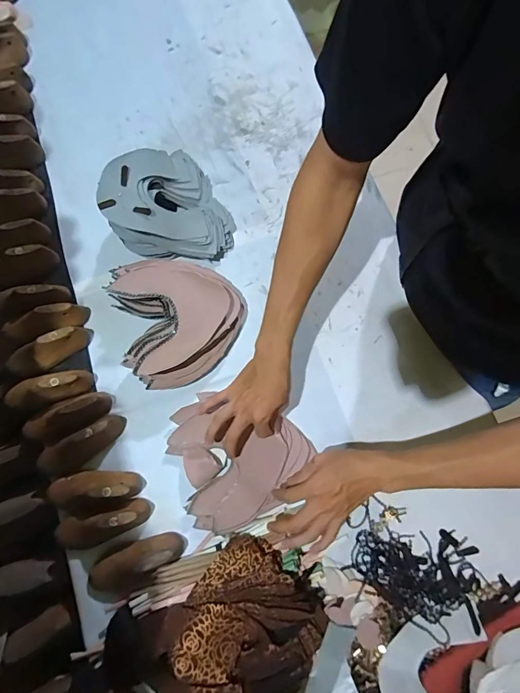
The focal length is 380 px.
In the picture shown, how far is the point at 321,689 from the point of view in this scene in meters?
0.48

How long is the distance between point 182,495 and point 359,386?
0.33m

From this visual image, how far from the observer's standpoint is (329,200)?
405mm

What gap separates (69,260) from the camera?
671 mm

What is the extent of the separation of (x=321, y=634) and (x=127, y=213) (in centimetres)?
65.5

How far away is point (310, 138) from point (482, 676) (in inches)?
35.43

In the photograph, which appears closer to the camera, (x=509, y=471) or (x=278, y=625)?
(x=509, y=471)

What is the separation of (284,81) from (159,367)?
0.64 metres

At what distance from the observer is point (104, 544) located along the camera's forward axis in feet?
1.83

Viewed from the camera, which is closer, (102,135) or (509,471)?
(509,471)

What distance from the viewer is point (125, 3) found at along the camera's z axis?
2.760 feet

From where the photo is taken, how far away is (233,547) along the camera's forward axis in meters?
0.52

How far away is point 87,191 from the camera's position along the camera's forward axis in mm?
703

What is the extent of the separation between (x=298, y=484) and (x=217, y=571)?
0.16 meters

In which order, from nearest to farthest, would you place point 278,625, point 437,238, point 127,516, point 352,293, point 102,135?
point 437,238 < point 278,625 < point 127,516 < point 352,293 < point 102,135

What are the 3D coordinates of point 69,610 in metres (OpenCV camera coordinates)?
(-0.285, 0.395, 0.564)

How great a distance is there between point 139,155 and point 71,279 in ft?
0.79

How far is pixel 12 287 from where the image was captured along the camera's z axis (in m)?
0.63

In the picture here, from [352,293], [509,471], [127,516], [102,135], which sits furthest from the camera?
[102,135]

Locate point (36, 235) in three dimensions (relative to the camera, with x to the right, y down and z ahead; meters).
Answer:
(-0.391, -0.194, 0.659)

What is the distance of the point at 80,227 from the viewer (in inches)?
27.11

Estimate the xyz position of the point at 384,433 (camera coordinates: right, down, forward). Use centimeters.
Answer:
(19.5, 13.6, 58.9)
